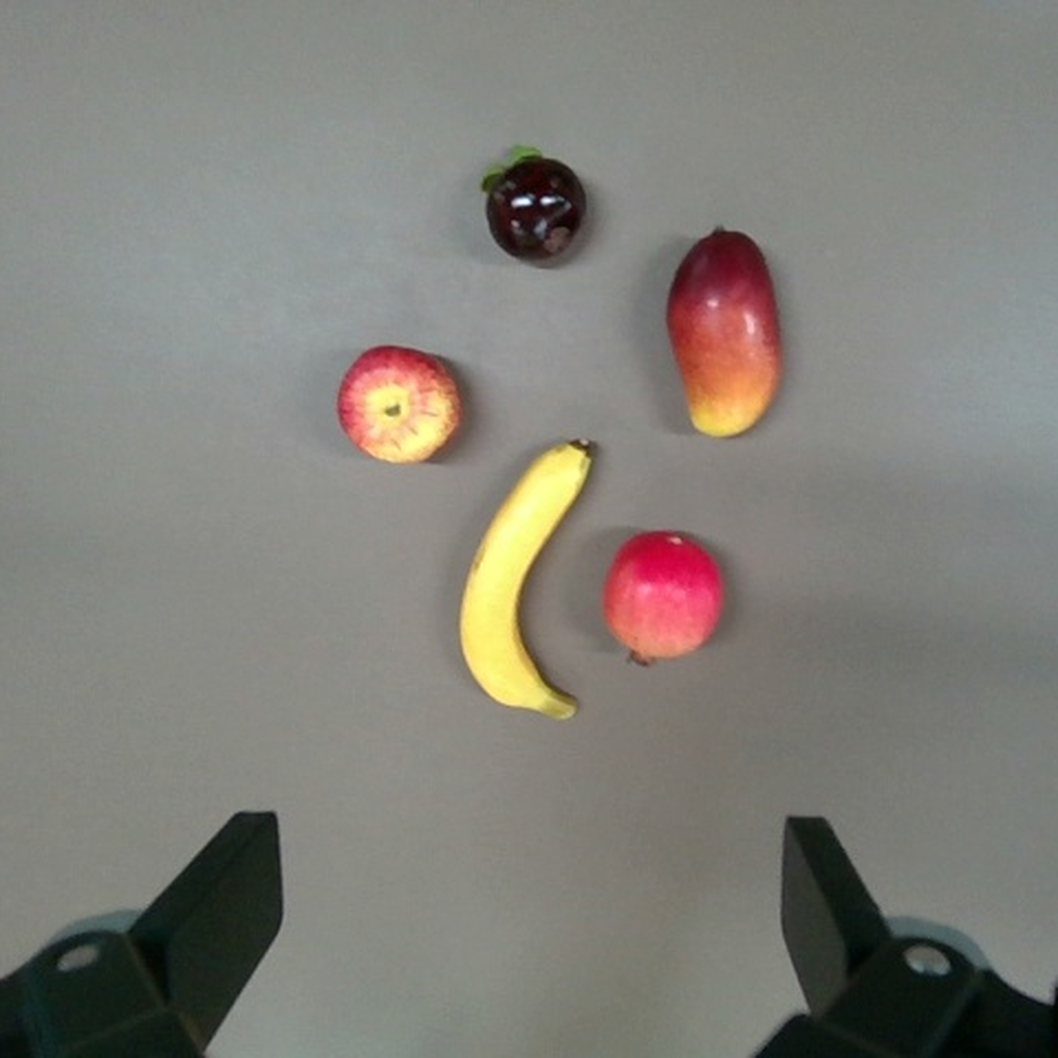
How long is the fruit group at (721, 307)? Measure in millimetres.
Roughly 118 mm.
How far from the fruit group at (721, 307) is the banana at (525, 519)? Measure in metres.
About 0.176 m, straight-line.
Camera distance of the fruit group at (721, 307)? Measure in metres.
The fruit group at (721, 307) sits about 0.498 m away.
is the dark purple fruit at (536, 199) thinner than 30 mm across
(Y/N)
N.
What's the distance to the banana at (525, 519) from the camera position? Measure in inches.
The camera is 21.5 in from the banana at (525, 519).
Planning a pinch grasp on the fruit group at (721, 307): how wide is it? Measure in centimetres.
I'd estimate 6.5 cm.
